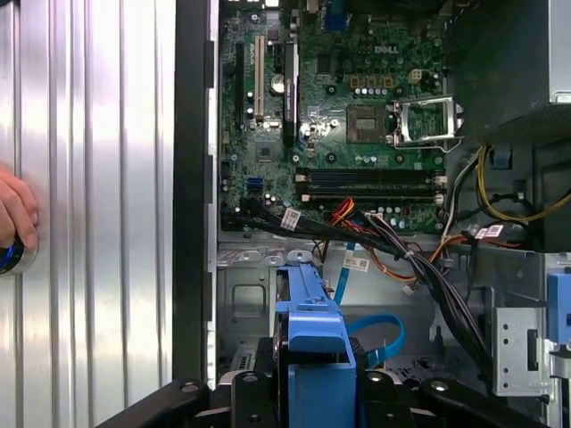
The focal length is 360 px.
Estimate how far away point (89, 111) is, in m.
0.396
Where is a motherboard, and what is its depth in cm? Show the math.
Location: (312, 84)
Edge pixels: (331, 211), (333, 20)
Size in pixels = sqrt((333 - 331)^2 + (211 - 20)^2) = 191 px
True size ≈ 20.6 cm
Distance from the camera = focal length * true size / size in pixels = 360 * 20.6 / 191 = 38.8 cm
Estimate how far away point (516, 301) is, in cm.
26.9
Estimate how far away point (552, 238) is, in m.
0.367
